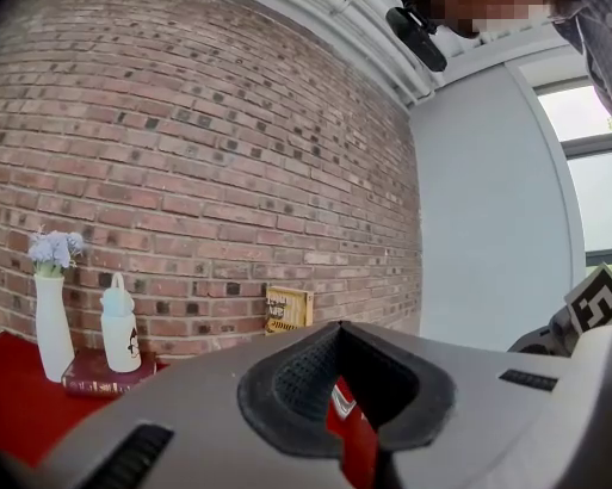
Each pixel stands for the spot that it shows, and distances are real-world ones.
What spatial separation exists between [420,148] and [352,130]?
0.867 m

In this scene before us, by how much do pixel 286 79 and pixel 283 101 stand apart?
152mm

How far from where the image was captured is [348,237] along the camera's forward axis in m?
0.808

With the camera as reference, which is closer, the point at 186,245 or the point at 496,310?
the point at 186,245

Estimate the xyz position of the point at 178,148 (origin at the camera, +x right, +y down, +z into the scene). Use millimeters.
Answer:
(-394, -281, 461)

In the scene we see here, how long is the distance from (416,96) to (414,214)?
105.2 cm

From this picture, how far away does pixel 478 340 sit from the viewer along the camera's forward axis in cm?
79.5

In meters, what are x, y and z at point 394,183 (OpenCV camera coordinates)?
(0.571, -0.407, 1.054)

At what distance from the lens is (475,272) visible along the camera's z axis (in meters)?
0.882

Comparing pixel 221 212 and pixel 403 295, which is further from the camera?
pixel 403 295

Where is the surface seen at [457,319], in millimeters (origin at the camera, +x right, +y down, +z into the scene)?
(1033, 542, 949)

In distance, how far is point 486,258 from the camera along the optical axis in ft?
2.709

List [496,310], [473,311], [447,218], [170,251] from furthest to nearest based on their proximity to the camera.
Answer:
[447,218] > [473,311] > [496,310] > [170,251]

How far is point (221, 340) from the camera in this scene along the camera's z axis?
511 mm

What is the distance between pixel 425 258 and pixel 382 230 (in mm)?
583

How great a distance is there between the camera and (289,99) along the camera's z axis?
26.07 inches

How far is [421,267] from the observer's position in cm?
121.0

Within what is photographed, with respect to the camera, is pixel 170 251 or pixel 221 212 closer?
pixel 170 251

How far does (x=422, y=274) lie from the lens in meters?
1.216

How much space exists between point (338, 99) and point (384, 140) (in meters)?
0.431

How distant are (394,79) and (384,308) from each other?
1.665 metres

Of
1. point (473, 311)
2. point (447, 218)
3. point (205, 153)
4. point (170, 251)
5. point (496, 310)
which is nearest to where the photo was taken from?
point (170, 251)

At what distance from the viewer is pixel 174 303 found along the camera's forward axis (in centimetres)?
45.4
